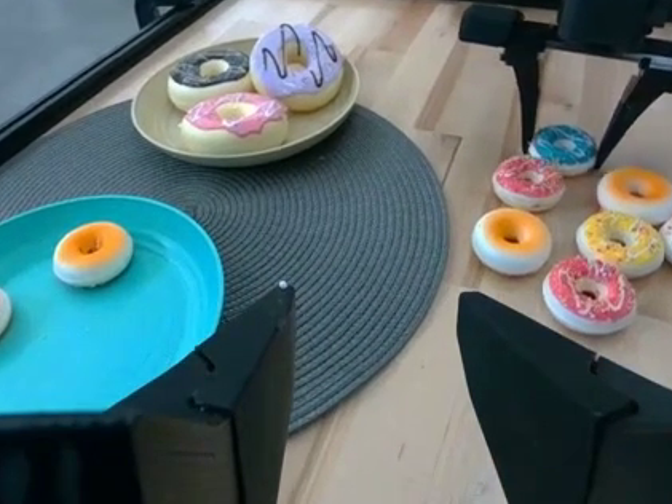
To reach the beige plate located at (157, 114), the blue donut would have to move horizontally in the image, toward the left.
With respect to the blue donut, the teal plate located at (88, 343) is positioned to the left in the frame.
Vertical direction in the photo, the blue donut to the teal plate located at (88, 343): down.
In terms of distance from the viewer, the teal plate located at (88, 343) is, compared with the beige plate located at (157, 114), closer.
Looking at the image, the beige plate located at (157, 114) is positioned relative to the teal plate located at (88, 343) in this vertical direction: up.
